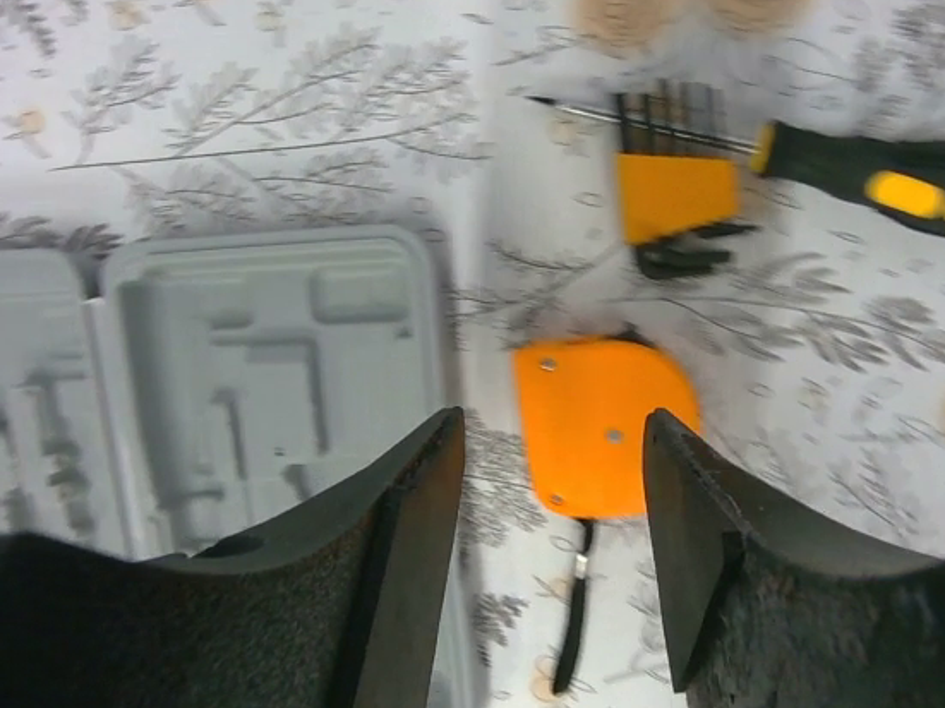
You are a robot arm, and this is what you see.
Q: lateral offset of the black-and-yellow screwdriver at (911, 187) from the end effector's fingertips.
right by 10.0cm
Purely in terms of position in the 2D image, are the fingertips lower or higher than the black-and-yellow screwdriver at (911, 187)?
lower
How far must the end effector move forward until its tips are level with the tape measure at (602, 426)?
approximately 3.5cm
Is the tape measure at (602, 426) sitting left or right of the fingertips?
right
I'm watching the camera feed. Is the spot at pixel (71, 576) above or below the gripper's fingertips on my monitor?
below
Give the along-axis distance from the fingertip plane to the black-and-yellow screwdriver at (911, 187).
approximately 7.1cm
